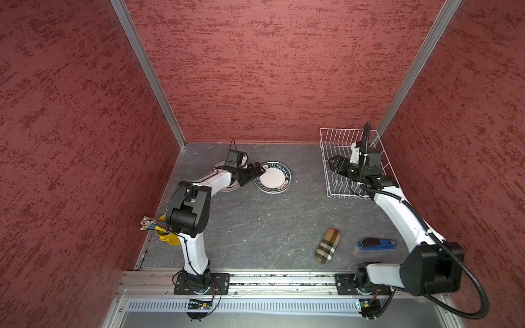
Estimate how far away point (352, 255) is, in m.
0.832
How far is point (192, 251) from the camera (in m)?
0.575
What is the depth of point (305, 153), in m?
1.216
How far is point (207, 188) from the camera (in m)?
0.557
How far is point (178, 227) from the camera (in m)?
0.540
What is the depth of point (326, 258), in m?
0.787
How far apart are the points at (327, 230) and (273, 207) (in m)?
0.271
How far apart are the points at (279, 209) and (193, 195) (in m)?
0.492
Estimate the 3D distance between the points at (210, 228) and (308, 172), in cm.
59.1
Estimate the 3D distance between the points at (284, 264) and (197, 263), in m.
0.359
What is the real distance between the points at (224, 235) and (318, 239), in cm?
41.5
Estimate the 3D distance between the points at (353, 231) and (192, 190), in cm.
72.5
